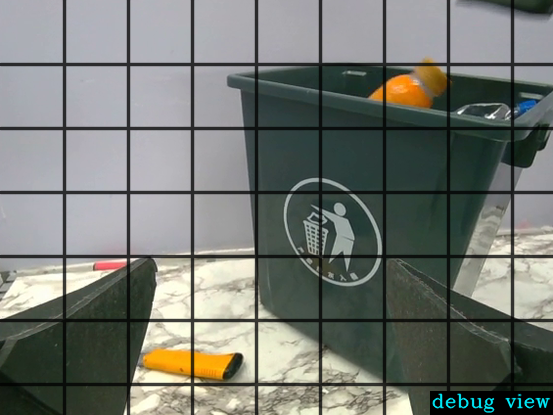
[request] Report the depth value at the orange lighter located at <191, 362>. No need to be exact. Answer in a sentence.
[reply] The depth of the orange lighter located at <191, 362> is 48 centimeters.
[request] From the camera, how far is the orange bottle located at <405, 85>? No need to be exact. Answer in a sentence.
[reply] The camera sees the orange bottle located at <405, 85> at a depth of 40 centimeters.
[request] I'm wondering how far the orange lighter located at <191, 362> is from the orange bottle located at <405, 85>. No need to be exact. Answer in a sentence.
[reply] From the orange bottle located at <405, 85> to the orange lighter located at <191, 362> it is 41 centimeters.
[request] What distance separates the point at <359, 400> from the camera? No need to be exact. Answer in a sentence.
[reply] The distance between the lens and the point at <359, 400> is 45 centimeters.
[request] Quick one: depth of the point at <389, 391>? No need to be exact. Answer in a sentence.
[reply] From the viewpoint of this photo, the point at <389, 391> is 46 centimeters away.
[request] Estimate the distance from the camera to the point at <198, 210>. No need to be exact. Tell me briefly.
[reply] The point at <198, 210> is at a depth of 72 centimeters.
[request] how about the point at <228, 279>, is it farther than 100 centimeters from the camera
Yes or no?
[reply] no
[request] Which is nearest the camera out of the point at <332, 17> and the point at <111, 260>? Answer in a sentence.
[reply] Of the point at <111, 260> and the point at <332, 17>, the one nearer the lens is the point at <332, 17>.
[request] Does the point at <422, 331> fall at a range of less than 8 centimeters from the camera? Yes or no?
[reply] no
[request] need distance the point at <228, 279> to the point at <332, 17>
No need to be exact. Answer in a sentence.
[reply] Between the point at <228, 279> and the point at <332, 17>, the distance is 46 centimeters.
